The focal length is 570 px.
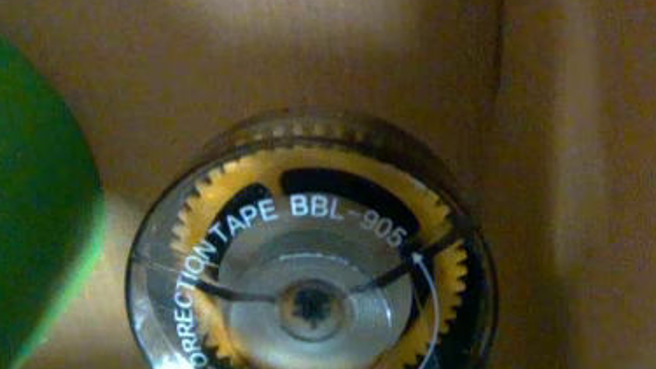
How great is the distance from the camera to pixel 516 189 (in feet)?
0.397

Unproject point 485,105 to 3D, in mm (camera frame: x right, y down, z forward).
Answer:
(34, -17, 123)

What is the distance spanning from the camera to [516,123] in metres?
0.118

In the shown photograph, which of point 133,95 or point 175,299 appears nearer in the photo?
point 175,299

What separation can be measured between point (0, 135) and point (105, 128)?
24 millimetres

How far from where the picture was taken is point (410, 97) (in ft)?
0.404

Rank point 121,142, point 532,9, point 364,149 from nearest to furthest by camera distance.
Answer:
point 364,149 < point 532,9 < point 121,142

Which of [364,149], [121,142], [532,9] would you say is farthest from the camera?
[121,142]

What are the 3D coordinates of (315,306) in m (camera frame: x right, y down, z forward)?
(-0.002, 0.017, 0.078)

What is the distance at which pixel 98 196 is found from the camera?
0.136 metres

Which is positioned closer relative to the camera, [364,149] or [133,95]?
[364,149]

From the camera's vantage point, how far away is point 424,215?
7.6 cm

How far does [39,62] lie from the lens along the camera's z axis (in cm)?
12.6

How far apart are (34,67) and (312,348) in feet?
0.302

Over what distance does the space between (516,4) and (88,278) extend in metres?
0.120

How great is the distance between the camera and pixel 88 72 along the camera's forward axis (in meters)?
0.126

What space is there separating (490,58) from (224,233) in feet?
0.234

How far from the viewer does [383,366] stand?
0.078 meters

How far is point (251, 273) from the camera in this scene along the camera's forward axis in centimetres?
7.8

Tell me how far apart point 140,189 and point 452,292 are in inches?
3.41

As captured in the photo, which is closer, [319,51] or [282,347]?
[282,347]

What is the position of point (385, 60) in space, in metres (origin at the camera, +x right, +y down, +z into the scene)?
(0.012, -0.026, 0.120)
